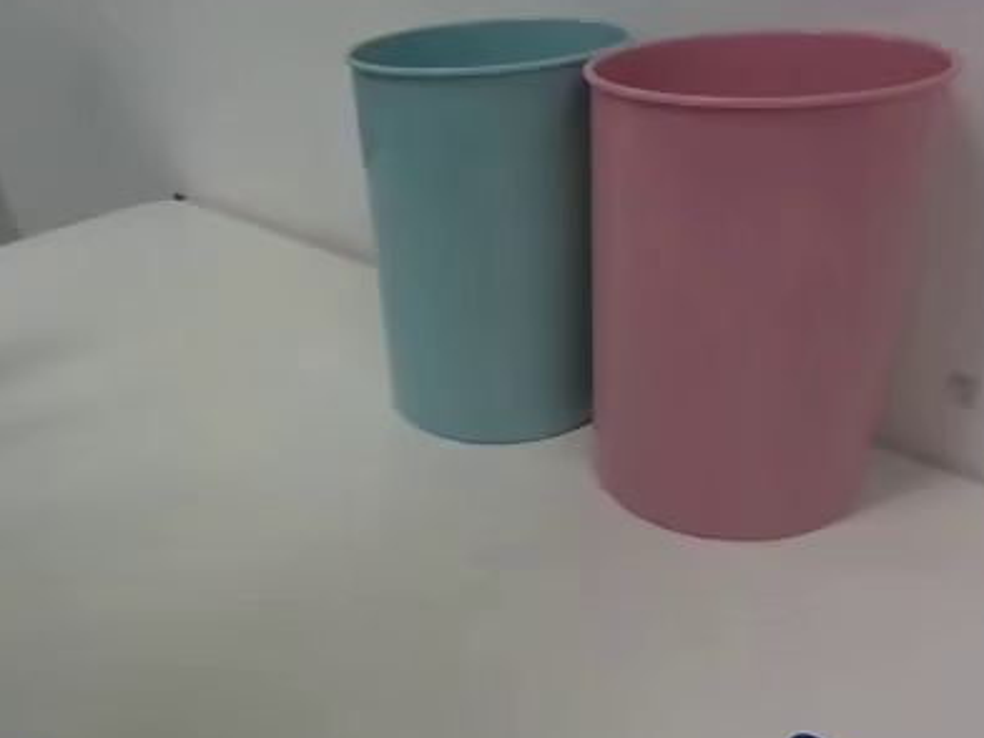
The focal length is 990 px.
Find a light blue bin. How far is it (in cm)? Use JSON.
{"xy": [483, 229], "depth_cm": 53.8}
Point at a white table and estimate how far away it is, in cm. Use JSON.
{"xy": [317, 691], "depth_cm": 44.8}
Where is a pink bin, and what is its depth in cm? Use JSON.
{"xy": [759, 277], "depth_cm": 43.8}
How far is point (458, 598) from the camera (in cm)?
49.6
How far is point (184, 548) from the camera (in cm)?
55.1
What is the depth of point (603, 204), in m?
0.48
